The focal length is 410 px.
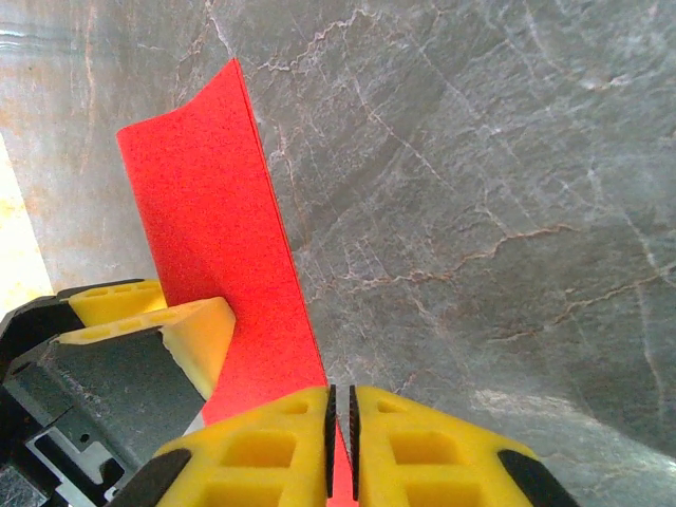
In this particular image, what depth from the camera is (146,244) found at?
0.841 ft

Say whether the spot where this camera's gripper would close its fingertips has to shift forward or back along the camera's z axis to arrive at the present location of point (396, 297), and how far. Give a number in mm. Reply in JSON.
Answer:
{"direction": "forward", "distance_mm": 24}

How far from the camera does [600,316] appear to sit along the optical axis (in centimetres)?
8.0

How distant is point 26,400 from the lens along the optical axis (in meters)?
0.133

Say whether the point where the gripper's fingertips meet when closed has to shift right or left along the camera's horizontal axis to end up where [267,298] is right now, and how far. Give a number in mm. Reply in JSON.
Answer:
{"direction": "left", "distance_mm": 30}

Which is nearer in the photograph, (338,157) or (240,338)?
(338,157)

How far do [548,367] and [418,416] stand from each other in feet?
0.117

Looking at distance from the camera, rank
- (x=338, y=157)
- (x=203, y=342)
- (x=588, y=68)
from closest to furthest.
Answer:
(x=588, y=68)
(x=338, y=157)
(x=203, y=342)

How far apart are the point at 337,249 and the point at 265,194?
0.039 m

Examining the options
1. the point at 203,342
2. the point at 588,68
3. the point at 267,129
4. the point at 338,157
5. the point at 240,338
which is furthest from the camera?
the point at 240,338

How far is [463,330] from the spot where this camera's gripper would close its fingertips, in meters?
0.035

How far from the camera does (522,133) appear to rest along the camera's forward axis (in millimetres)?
82

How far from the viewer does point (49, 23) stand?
0.952 feet

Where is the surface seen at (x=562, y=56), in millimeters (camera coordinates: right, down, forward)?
(40, -35, 74)

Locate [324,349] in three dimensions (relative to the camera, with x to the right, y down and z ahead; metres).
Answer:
(-0.006, 0.036, 0.149)

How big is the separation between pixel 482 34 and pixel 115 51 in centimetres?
21.0

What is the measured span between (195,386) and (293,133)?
0.330ft

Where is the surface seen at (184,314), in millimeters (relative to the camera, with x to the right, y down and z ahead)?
(-62, 25, 161)

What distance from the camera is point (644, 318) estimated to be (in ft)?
0.246

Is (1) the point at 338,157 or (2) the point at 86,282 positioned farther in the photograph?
(2) the point at 86,282

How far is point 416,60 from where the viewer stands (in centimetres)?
9.5

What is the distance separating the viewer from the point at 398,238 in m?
0.112

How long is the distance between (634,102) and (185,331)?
14.9cm

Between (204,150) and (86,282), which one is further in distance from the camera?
(86,282)

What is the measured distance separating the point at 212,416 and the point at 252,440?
0.544 ft

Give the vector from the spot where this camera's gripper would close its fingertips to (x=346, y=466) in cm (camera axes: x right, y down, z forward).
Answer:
(0.1, 4.7, 6.2)

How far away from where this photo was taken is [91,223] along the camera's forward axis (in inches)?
13.54
